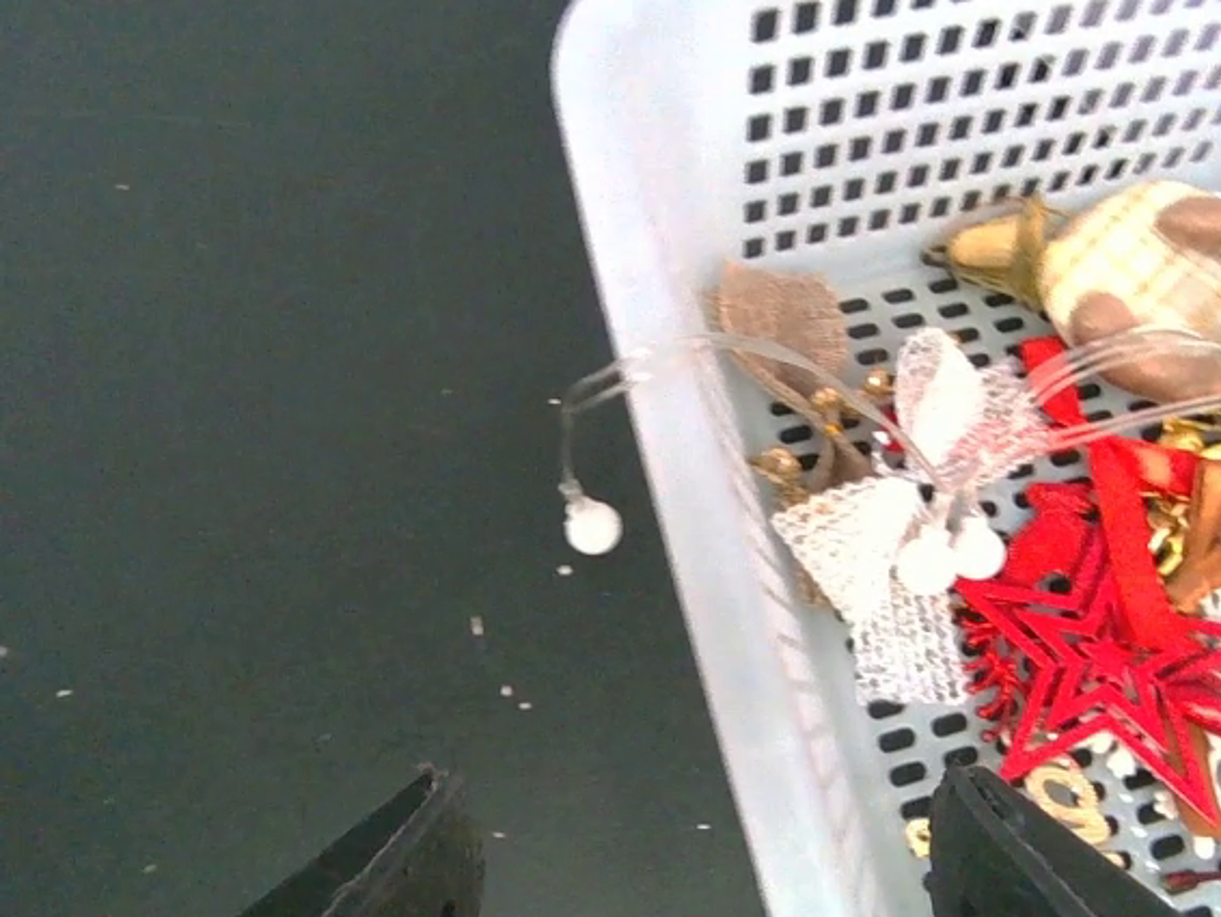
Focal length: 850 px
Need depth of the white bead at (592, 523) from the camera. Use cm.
approximately 24.5cm
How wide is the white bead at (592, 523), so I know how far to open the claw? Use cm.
approximately 1.6cm
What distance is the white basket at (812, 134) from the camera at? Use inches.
approximately 9.2in
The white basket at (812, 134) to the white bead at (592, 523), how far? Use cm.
approximately 12.5cm
